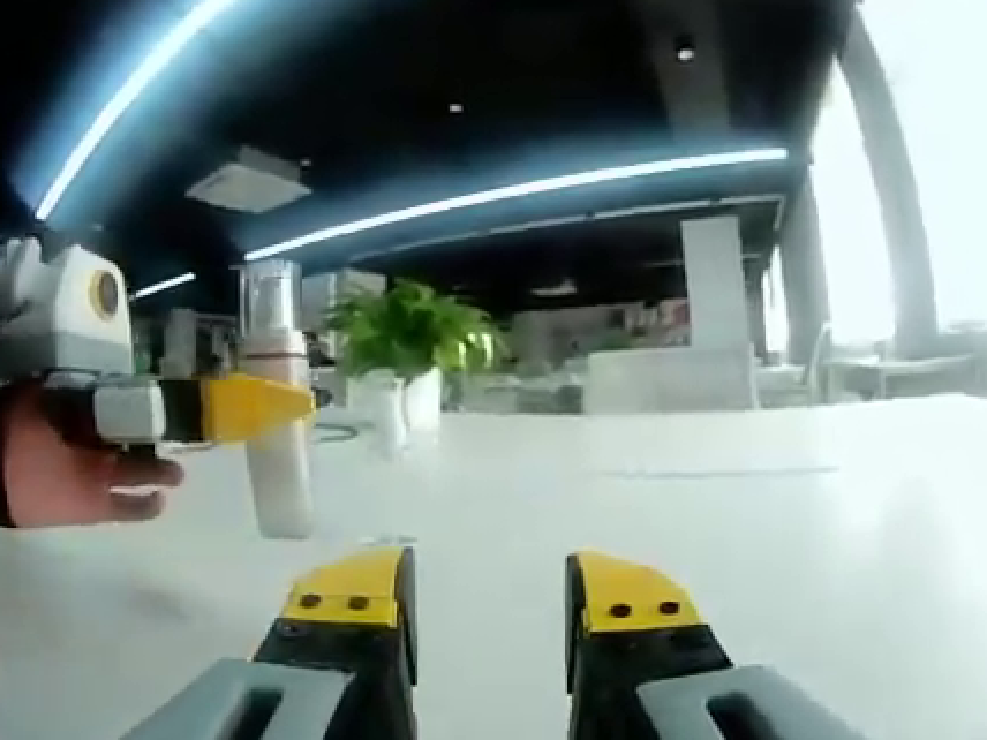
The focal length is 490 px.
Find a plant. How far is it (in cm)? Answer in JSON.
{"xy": [407, 330], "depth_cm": 94.3}
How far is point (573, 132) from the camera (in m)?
3.41
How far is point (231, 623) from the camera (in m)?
0.18
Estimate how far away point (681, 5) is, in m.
2.15
